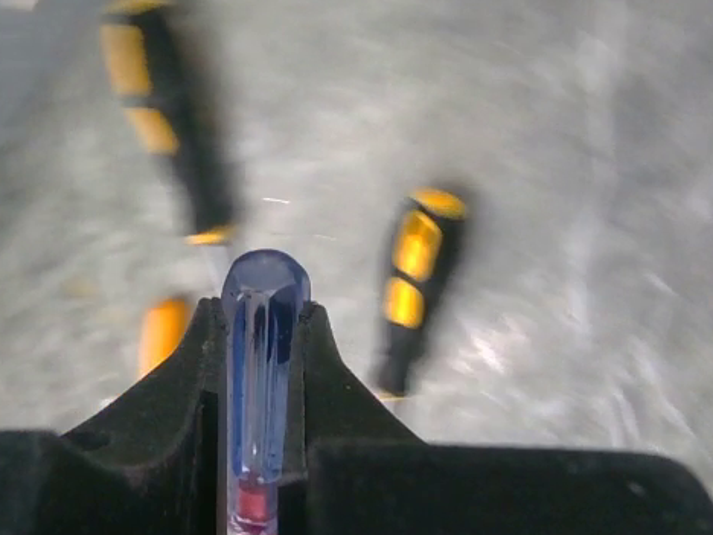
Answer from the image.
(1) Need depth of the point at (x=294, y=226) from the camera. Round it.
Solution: 11 in.
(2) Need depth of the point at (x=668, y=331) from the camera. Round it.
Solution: 10 in.
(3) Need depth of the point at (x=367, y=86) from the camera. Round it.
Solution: 10 in.
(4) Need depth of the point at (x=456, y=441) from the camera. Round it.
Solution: 11 in.
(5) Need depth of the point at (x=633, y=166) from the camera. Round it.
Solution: 9 in.
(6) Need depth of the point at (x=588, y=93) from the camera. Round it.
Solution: 9 in.
